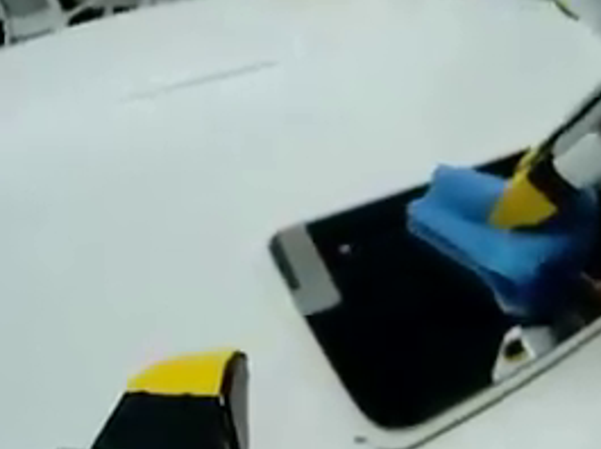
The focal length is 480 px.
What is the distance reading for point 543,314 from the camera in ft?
0.747

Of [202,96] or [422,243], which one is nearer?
[422,243]

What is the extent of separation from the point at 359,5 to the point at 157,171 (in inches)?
23.86

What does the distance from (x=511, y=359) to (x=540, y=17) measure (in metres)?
0.718

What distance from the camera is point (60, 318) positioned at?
284 millimetres

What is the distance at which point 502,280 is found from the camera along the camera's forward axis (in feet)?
0.808

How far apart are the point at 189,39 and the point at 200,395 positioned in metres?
0.761

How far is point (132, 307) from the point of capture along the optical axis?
0.939 feet

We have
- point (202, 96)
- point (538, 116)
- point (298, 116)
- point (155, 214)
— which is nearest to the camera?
point (155, 214)

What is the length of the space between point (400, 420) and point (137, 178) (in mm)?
303

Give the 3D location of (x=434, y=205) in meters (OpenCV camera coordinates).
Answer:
(0.084, -0.012, 0.297)

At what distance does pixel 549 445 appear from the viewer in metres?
0.176

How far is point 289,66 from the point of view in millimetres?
585

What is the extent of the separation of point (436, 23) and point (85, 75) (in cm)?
56.8

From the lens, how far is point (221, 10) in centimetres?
92.7

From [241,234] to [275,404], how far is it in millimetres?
134

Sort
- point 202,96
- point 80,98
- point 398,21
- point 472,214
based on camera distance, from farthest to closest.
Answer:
point 398,21 > point 80,98 > point 202,96 > point 472,214

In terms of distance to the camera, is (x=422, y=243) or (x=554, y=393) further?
(x=422, y=243)

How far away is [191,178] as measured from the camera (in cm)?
39.5

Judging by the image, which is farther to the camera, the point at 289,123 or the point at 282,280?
the point at 289,123

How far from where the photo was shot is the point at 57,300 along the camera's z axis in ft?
0.972

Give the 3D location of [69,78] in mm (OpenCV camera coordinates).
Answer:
(-388, -207, 692)

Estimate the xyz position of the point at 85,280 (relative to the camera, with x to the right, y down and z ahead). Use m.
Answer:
(-0.151, 0.042, 0.310)
